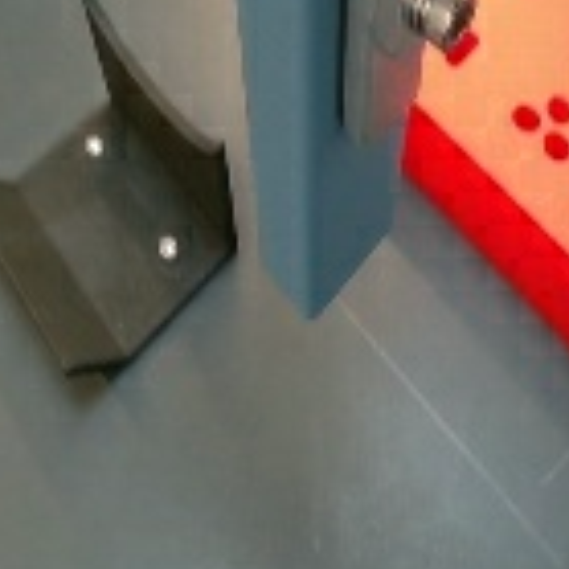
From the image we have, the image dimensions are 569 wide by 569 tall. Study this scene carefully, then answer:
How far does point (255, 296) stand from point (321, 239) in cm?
19.2

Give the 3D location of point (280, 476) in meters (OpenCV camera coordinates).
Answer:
(-0.002, 0.070, 0.324)

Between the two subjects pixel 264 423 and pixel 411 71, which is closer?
pixel 411 71

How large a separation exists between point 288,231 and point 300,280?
1.4 cm

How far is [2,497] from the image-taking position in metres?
0.326

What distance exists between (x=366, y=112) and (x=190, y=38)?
32.6 centimetres

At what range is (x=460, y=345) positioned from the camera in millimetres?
346

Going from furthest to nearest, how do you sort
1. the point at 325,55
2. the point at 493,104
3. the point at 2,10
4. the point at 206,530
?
the point at 2,10 → the point at 493,104 → the point at 206,530 → the point at 325,55

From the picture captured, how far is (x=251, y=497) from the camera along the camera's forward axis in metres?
0.321

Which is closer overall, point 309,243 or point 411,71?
point 411,71

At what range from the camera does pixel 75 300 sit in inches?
13.73

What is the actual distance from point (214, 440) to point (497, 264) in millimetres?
171

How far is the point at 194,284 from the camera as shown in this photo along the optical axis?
0.358 meters

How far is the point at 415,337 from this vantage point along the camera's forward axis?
34.9 centimetres

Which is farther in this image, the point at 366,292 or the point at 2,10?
the point at 2,10

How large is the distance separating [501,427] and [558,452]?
2.9 centimetres

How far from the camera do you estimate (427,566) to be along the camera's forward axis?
307mm

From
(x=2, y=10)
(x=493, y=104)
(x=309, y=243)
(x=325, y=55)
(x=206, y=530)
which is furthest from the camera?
(x=2, y=10)

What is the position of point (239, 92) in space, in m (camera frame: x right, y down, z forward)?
(-0.030, -0.096, 0.418)

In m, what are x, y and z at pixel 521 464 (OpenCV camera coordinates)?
(0.119, 0.067, 0.322)

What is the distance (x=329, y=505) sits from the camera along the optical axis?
31.9cm

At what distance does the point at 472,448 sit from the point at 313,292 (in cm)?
17.7

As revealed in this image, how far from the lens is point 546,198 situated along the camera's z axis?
0.319 m
